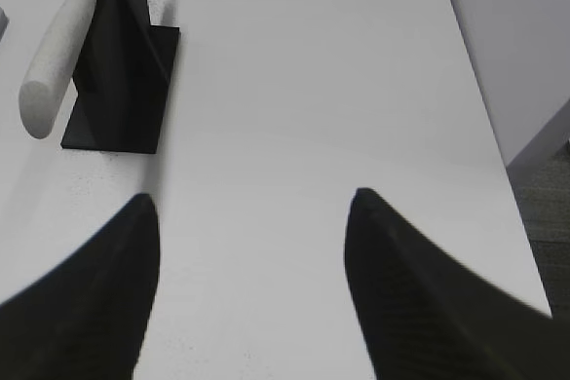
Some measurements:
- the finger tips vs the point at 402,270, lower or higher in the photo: higher
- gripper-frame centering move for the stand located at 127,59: left: 10.2 cm, then down: 4.0 cm
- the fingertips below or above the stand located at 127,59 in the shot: below
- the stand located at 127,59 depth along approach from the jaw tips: 29.4 cm
